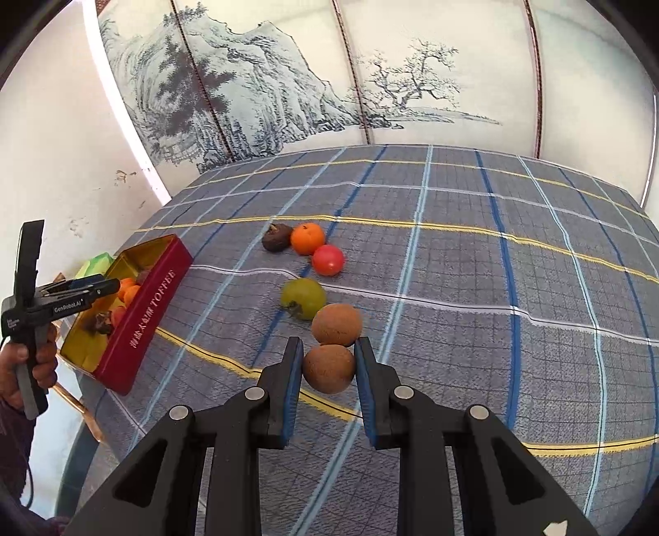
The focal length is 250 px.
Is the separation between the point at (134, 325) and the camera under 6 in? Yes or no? no
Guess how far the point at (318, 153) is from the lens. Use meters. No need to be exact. 0.57 m from the camera.
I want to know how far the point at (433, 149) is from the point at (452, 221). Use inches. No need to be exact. Roughly 11 in in a straight line.
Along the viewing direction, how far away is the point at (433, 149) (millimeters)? Somewhere near 462 mm.
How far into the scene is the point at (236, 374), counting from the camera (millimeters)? I'd estimate 192 mm.
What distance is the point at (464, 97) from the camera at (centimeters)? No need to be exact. The camera is 44 cm from the point at (464, 97).
